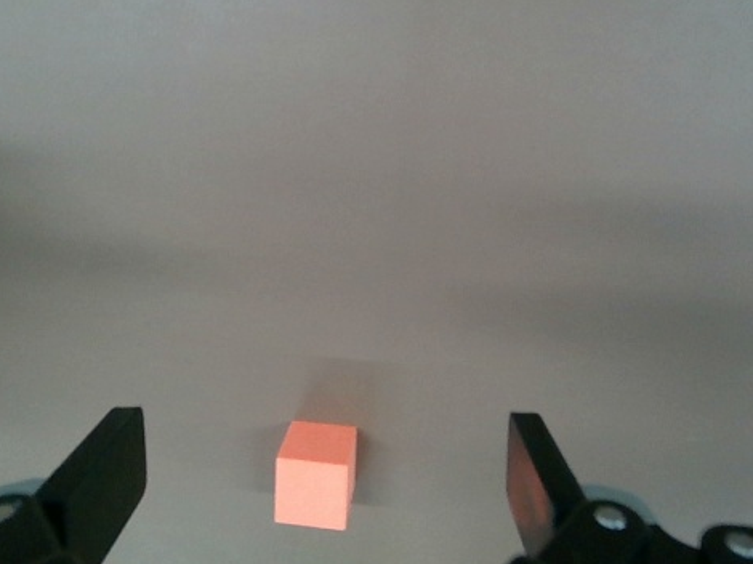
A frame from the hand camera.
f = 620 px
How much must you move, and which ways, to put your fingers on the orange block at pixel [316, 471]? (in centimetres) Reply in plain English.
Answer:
3.3 cm to the left, 20.6 cm down and 32.6 cm forward in the gripper frame.
